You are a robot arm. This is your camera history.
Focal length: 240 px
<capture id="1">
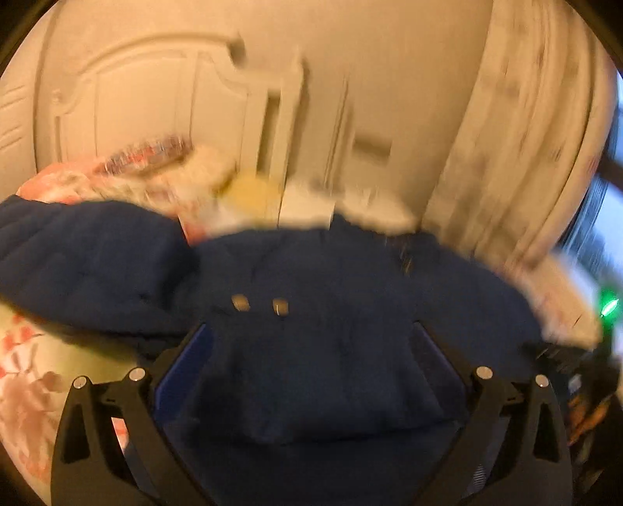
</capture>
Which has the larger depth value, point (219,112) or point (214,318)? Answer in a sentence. Comparing how far point (219,112) and point (214,318) are from the camera, the farther is point (219,112).
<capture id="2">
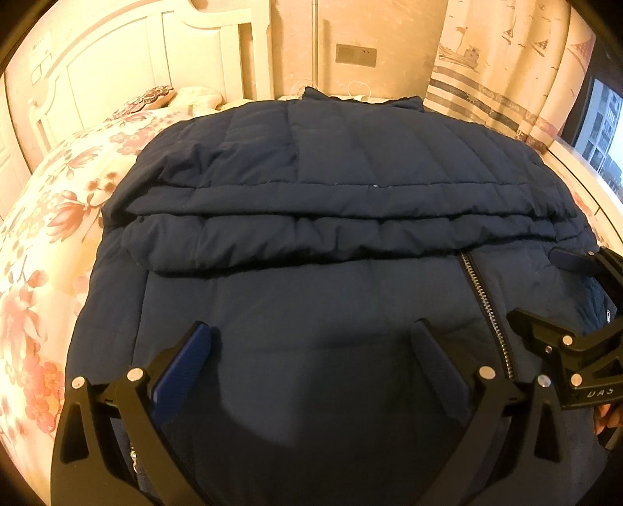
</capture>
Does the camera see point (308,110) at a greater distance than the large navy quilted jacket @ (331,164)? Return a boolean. true
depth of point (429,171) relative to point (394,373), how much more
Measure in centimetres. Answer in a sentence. The distance from the camera to point (429,171) exceeds that to point (394,373) by 4.8 centimeters.
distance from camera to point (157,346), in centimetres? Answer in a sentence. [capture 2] From where the picture was taken, point (157,346) is about 9.7 centimeters away.
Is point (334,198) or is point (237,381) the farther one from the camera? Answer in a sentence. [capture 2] Between point (237,381) and point (334,198), the one that lies farther from the camera is point (334,198).
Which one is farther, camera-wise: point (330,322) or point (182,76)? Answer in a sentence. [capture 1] Of the pair point (330,322) and point (182,76), the one farther out is point (182,76).
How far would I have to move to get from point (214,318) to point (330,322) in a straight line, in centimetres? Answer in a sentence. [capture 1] The vector from point (214,318) to point (330,322) has a length of 10.8 centimeters.
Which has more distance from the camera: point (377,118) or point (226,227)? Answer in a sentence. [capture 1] Between point (226,227) and point (377,118), the one lying at greater depth is point (377,118).
